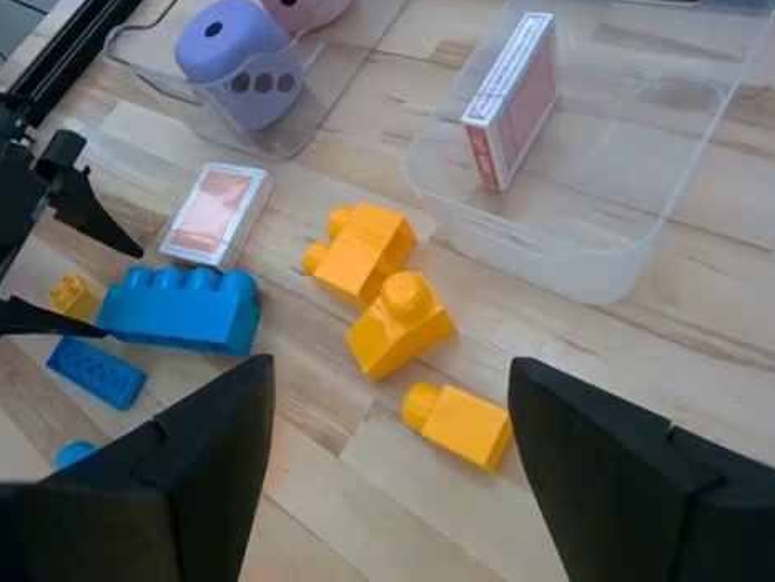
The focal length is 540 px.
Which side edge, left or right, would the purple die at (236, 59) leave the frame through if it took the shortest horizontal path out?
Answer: Left.
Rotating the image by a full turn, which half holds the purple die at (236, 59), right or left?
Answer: Left.
